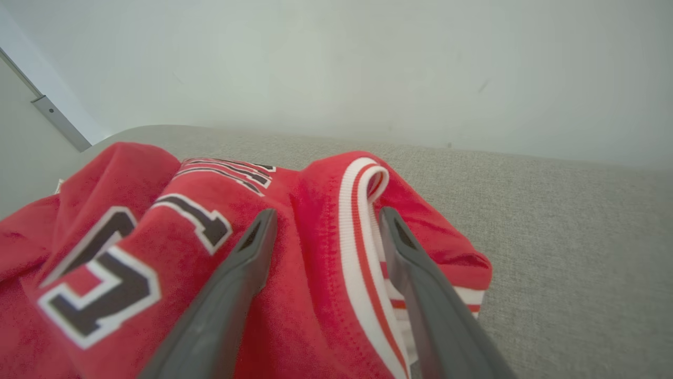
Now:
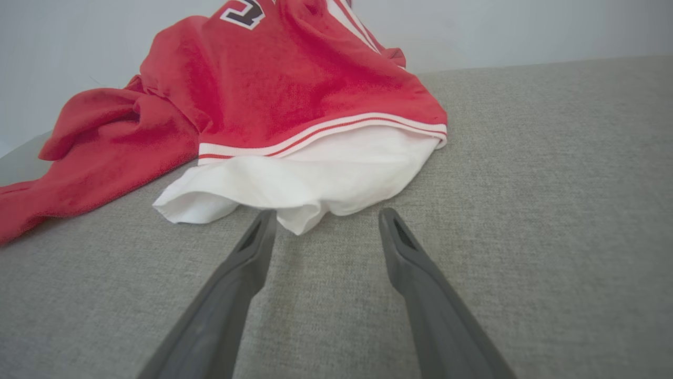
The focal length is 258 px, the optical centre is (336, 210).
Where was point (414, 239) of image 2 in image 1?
on the gripper
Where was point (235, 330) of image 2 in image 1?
on the gripper
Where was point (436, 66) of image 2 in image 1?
[570, 121]
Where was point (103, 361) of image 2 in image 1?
out of view
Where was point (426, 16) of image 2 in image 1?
[575, 60]
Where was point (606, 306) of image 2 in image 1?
out of view
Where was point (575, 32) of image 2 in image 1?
out of view
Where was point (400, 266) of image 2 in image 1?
on the gripper
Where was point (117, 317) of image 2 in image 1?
out of view
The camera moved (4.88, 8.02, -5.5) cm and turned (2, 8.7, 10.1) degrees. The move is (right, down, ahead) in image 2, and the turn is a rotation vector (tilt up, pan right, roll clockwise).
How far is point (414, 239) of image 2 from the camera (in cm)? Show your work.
In image 1: it moves with the camera, so can't triangulate
Depth by eye ~ 9.2 cm
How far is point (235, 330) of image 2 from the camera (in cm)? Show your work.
In image 1: it moves with the camera, so can't triangulate
Depth by eye ~ 7.2 cm
